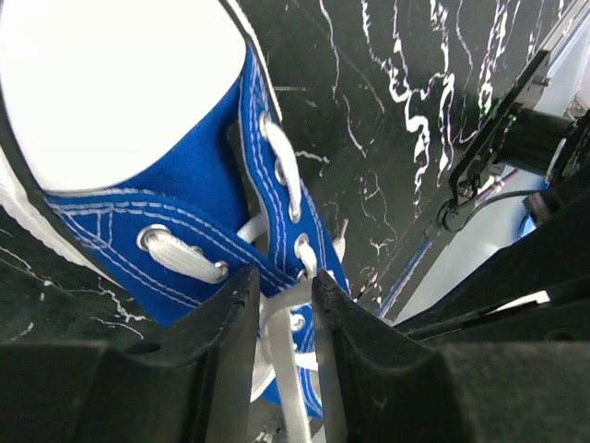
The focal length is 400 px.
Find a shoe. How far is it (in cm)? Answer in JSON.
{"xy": [91, 108], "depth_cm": 9.2}
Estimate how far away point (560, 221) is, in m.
0.119
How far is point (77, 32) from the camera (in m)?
0.084
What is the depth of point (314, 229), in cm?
15.6
